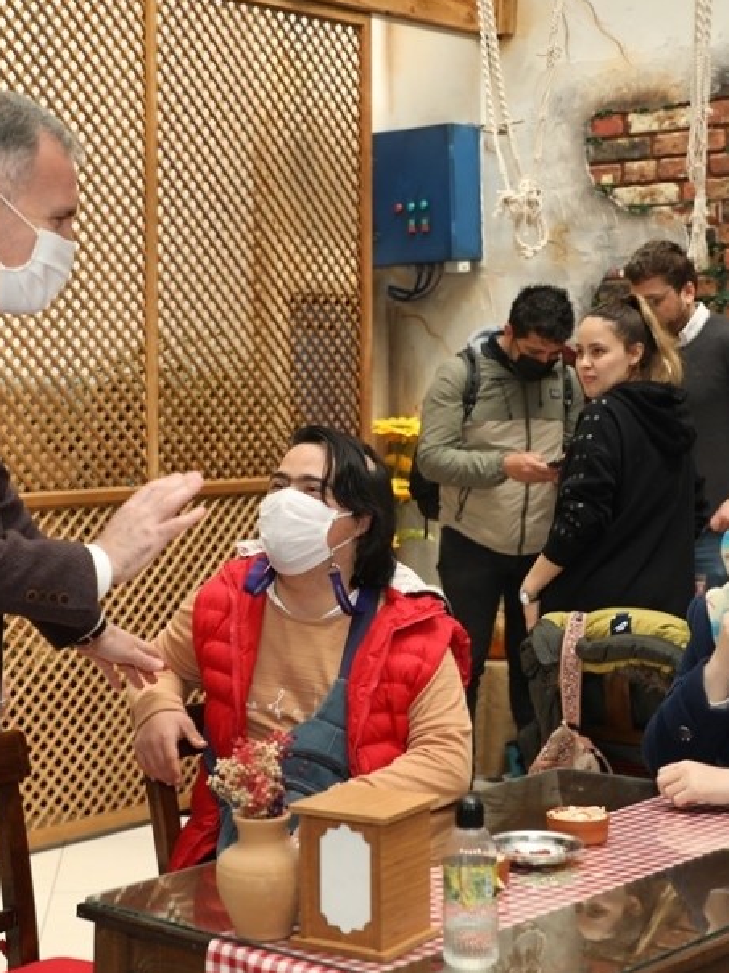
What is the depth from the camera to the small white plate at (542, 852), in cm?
230.5
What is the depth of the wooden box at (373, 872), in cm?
188.2
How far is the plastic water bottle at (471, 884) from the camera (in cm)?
183.8
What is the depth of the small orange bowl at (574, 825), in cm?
236.3
